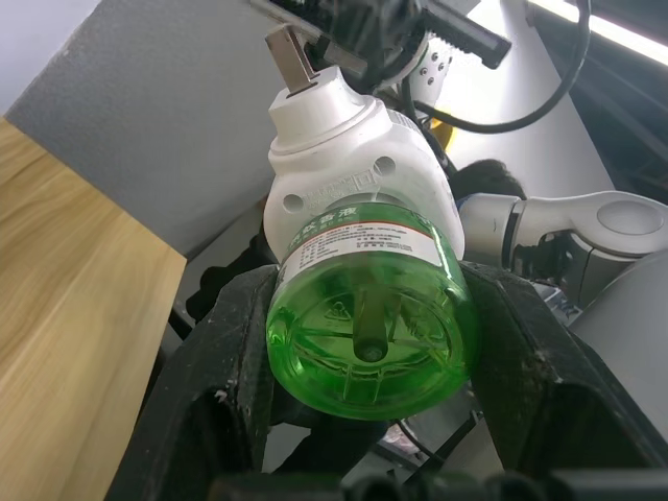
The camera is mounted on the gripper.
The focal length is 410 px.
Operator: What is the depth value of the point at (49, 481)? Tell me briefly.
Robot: Estimated at 25.8 cm.
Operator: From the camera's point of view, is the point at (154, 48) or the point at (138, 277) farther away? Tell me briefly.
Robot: The point at (154, 48) is further away.
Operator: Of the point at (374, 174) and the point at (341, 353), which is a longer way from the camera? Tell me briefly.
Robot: The point at (374, 174) lies farther out.
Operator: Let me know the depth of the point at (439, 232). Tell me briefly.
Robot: I'd say 9.5 cm.
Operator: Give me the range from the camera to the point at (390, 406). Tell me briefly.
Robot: Maybe 8.9 cm.
